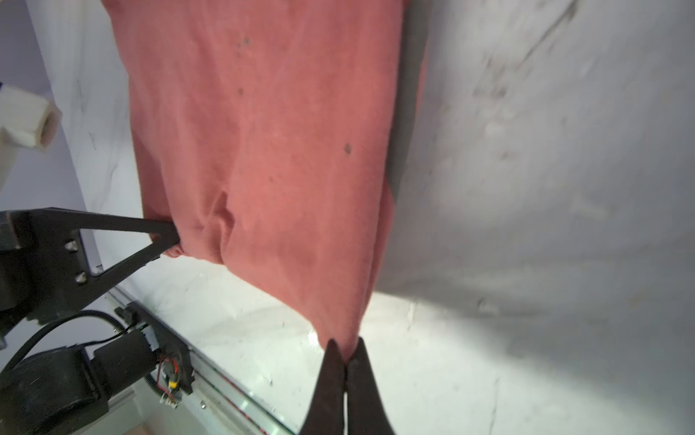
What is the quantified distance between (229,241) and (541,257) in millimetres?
162

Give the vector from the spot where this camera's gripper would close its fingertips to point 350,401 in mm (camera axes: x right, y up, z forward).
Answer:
(3, 4, -30)

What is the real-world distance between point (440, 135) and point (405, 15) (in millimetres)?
41

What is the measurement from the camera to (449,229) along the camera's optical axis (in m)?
0.096

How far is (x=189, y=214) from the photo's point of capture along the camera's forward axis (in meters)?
0.187

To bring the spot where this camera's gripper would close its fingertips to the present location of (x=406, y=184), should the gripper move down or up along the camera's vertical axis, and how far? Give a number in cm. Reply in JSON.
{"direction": "up", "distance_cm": 6.1}

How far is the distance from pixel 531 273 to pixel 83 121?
0.545m

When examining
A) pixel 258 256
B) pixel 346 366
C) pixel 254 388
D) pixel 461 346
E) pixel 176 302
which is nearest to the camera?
pixel 346 366

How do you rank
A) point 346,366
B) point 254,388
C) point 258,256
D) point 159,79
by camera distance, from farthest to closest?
point 254,388, point 159,79, point 258,256, point 346,366

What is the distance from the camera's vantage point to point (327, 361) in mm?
79

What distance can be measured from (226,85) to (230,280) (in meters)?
0.142

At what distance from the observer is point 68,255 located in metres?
0.163

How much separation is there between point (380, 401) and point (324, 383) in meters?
0.016

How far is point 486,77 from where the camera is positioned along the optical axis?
79 millimetres

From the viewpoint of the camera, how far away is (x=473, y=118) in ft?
0.275

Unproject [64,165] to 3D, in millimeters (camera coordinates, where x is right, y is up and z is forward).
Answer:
(-542, 84, 471)

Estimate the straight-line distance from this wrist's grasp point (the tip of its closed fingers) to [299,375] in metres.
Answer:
0.108

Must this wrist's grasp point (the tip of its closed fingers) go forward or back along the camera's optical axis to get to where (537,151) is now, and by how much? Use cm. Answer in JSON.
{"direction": "back", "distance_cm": 1.8}

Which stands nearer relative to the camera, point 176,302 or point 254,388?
point 254,388

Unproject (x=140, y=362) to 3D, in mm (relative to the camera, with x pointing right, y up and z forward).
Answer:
(-278, -192, 332)

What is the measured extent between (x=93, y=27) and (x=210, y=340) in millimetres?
337

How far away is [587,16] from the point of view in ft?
0.213

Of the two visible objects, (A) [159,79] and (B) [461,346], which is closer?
(B) [461,346]

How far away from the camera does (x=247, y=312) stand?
7.95 inches

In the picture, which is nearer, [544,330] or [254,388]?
[544,330]

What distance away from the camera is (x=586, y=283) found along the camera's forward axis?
7.7cm

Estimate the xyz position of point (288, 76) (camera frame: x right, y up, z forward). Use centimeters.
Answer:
(-2.3, 5.3, 10.3)
